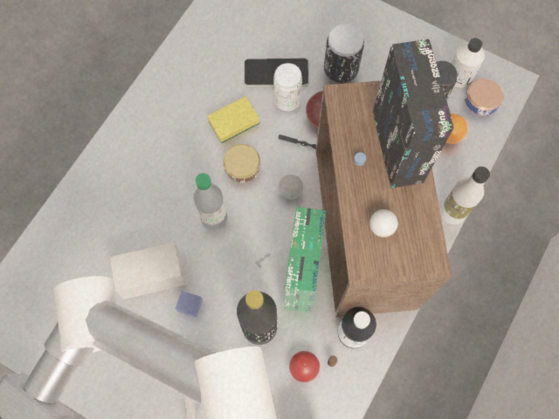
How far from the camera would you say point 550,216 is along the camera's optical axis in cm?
238.5

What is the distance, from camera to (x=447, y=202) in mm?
1458

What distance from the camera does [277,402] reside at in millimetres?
1391

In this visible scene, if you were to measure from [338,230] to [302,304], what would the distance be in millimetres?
212

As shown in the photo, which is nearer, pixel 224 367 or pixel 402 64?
pixel 224 367

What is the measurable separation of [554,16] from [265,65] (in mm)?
1563

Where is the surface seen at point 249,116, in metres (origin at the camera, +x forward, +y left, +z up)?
(1.572, 0.070, 0.217)

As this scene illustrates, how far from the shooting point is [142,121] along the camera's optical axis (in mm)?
1601

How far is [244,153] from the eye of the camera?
1.535m

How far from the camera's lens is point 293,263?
126.3 cm

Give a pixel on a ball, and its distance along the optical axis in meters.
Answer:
(291, 187), 1.487 meters

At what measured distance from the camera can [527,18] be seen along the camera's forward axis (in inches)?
104.38

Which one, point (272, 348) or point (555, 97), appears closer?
point (272, 348)

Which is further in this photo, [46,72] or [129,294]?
[46,72]

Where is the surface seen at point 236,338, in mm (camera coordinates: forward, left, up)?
(1434, 92, -274)

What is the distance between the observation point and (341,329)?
1.345m

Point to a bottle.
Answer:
[465,196]

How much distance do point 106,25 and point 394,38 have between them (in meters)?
1.400

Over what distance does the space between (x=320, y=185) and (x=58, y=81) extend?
1454 millimetres
